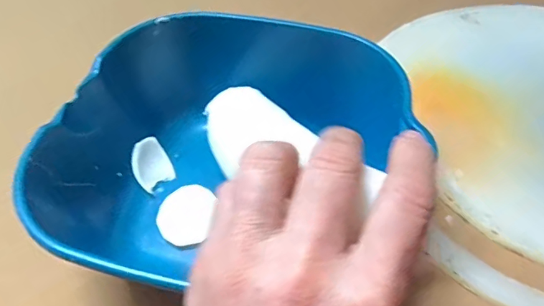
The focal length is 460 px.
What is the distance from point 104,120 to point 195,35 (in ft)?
0.31

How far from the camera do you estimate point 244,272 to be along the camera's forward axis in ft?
0.48

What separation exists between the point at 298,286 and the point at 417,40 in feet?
1.25

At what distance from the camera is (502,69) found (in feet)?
1.43

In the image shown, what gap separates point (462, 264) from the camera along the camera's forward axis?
298mm

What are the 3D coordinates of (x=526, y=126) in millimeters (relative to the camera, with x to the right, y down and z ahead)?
(204, -21, 371)

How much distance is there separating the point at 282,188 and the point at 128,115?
227 millimetres

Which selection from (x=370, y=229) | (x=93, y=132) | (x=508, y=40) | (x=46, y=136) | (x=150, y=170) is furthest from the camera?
(x=508, y=40)

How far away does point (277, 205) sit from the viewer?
154 millimetres

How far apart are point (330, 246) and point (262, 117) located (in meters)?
0.18

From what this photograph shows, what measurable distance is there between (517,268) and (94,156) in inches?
11.55

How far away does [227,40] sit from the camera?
357 millimetres

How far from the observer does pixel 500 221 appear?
319 mm

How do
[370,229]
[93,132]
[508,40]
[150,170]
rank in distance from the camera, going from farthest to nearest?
[508,40], [150,170], [93,132], [370,229]

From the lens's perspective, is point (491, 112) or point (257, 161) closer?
point (257, 161)

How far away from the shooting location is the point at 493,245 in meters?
0.32

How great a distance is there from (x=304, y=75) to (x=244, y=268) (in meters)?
0.23

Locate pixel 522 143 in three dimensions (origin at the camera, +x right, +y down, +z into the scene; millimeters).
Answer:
(197, -7, 364)

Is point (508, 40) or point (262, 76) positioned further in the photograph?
point (508, 40)

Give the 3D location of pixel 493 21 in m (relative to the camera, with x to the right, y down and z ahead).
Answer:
(0.226, -0.135, 0.473)

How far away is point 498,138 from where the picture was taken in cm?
37.0

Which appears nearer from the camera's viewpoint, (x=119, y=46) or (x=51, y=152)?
(x=51, y=152)

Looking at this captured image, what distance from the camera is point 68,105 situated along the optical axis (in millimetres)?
294
